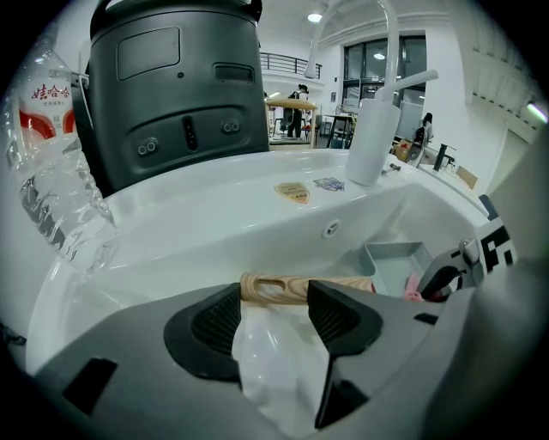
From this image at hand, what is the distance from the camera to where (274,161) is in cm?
16.0

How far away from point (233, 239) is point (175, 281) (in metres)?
0.073

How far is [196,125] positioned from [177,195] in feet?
0.888

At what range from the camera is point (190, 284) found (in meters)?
0.105

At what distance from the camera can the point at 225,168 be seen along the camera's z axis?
0.470 ft

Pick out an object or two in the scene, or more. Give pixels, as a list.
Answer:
- dark appliance (176, 87)

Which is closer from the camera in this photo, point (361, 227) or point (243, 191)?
point (243, 191)

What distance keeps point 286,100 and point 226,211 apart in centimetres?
88.1

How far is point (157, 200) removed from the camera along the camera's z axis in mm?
120

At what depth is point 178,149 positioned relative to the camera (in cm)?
26.7

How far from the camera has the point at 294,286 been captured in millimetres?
100

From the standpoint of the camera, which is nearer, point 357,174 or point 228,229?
point 228,229

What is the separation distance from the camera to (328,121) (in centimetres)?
293.7

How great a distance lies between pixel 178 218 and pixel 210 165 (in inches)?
2.87

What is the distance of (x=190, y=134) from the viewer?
26.6 cm

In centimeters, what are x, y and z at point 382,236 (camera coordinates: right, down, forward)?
(23.8, 4.0, 24.0)

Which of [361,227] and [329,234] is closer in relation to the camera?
[329,234]

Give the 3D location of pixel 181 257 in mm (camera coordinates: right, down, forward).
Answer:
(-76, 31, 89)
